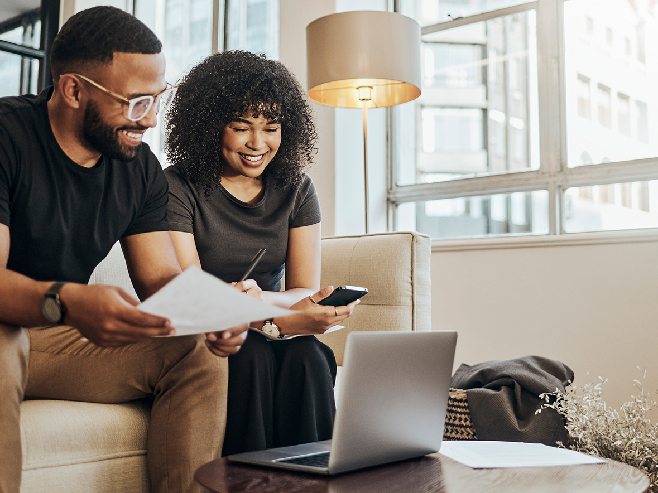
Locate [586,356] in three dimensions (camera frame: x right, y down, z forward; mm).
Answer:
(983, 422, 2570)

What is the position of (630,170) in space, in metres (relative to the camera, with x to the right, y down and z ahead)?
(1.21, -0.30, 2.71)

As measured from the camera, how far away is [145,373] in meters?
1.24

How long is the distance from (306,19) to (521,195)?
1.36 m

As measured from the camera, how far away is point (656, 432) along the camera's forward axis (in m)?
1.61

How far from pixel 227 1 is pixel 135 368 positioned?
3339 mm

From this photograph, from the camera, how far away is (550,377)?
6.42 ft

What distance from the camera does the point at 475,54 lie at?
3.23m

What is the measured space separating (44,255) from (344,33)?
1.63m

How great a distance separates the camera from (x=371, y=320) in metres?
1.94

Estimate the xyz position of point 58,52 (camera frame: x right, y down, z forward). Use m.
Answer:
(-0.50, -0.36, 1.23)

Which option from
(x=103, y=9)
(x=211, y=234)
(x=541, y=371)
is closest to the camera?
(x=103, y=9)

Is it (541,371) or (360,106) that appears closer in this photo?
(541,371)

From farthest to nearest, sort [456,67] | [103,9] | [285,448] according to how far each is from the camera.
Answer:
[456,67]
[103,9]
[285,448]

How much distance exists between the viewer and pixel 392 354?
892 mm

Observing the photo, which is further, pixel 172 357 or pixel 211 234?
pixel 211 234

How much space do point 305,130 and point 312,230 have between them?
282mm

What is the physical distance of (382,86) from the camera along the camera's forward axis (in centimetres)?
276

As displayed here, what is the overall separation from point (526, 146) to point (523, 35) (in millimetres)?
513

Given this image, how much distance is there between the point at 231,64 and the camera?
1747mm

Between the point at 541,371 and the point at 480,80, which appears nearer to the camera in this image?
the point at 541,371

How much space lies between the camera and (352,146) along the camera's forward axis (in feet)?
10.8

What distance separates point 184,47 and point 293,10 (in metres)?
1.25
